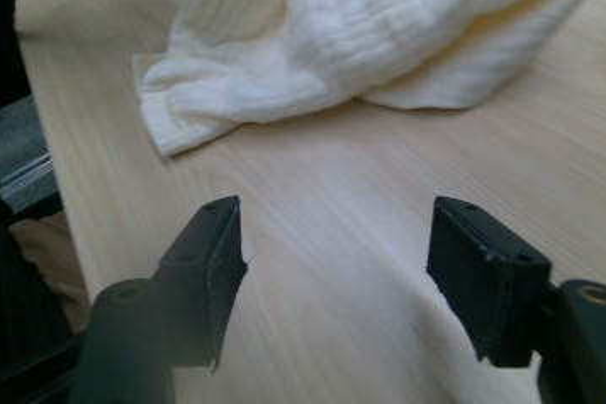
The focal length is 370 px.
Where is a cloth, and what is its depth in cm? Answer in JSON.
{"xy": [326, 48], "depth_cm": 16.3}
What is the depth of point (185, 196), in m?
0.172
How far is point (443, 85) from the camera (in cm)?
16.9
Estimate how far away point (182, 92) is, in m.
0.208
